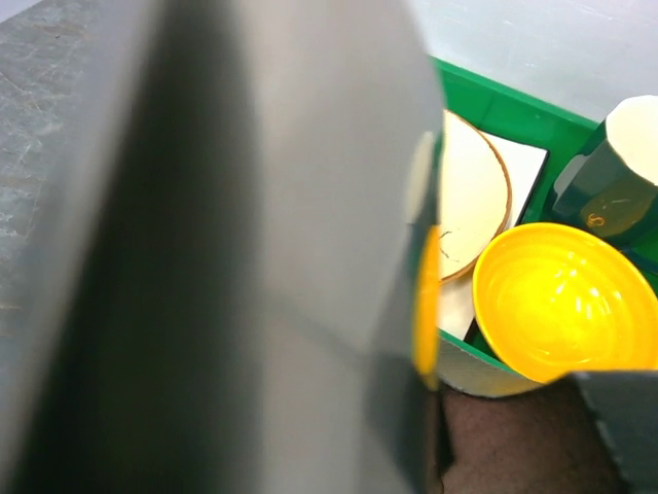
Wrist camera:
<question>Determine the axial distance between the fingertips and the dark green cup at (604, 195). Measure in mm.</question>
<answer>121</answer>
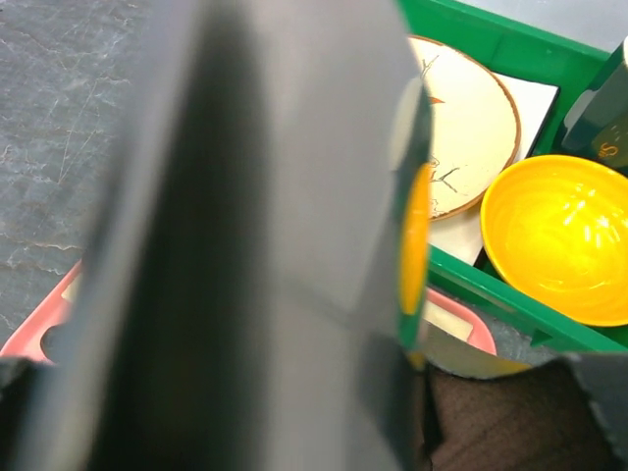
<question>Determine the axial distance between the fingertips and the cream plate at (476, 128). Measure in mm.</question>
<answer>200</answer>
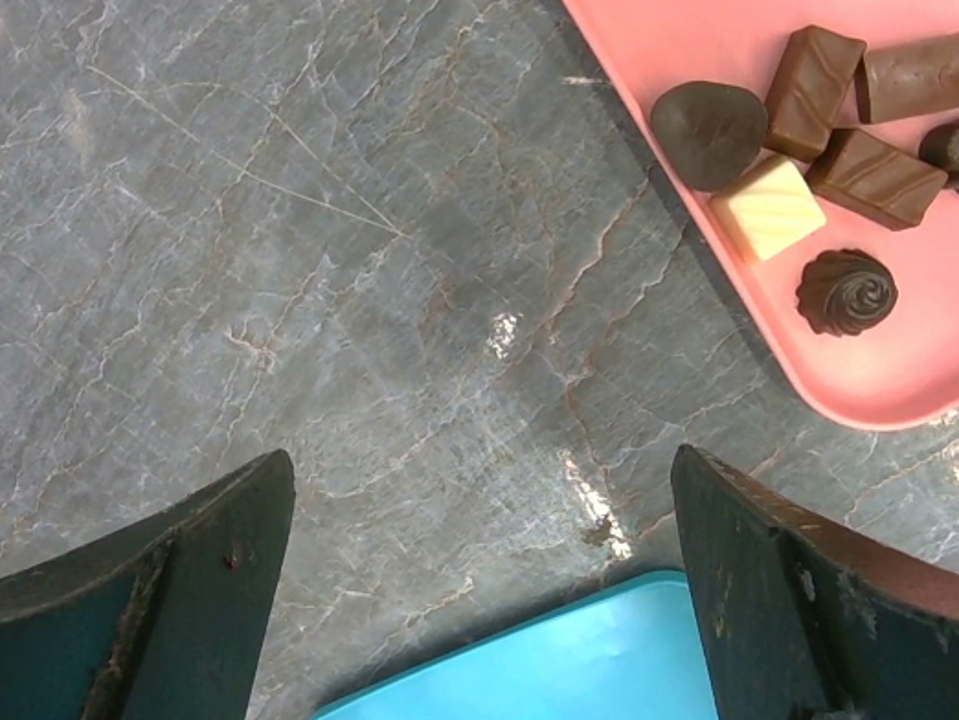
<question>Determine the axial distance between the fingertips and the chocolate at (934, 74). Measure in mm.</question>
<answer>118</answer>
